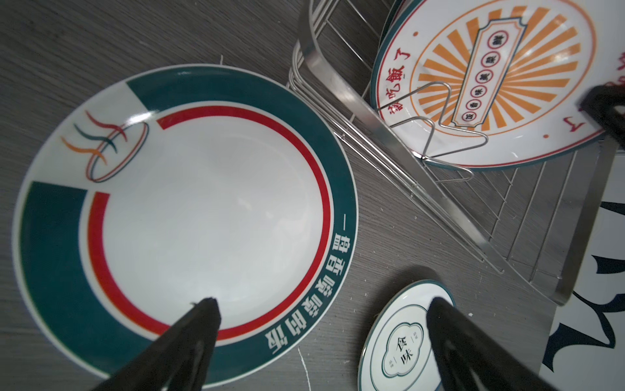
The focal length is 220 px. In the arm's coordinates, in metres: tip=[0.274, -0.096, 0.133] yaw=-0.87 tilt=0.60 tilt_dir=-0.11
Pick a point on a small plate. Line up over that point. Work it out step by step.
Small plate: pixel (399, 349)
Spot straight below the gripper: (266, 246)
Offset right in the image: about 0.176 m
Offset up in the image: about -0.162 m
Image right, in the arm's axes = (cos(yaw), sin(yaw)) = (cos(-0.87), sin(-0.87)) = (0.645, -0.764)
Image up, in the arm's axes = (-sin(yaw), cos(yaw)) = (0.764, 0.645)
Move = offset right * image right + offset up * image up = 0.176 * (0.645, -0.764) + (-0.162) * (0.764, 0.645) = (-0.010, -0.239) m
Goal = tip + move = (0.274, -0.096) + (-0.010, -0.239) = (0.264, -0.335) m
Length of the move = sqrt((-0.010)^2 + (-0.239)^2) = 0.239 m
Lined up already (within 0.02 m)? 0.239 >= 0.02, so no
